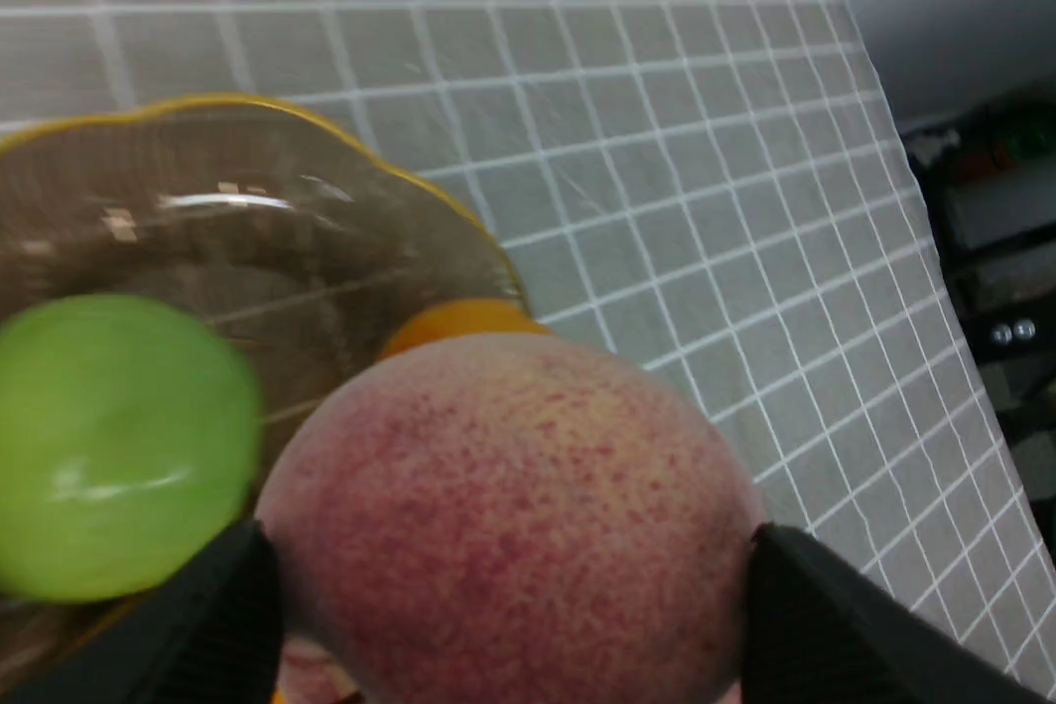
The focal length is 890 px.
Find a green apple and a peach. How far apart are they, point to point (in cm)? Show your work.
Green apple: at (98, 446), depth ≈ 22.0 cm
Peach: at (510, 517), depth ≈ 10.4 cm
Difference across the image ≈ 9.8 cm
Depth difference = 22.0 − 10.4 = 11.6 cm
Distance = √(difference across the image² + depth difference²) = √(9.8² + 11.6²) = 15.2 cm
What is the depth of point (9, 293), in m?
0.276
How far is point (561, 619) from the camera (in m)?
0.100
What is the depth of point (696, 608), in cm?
10.6
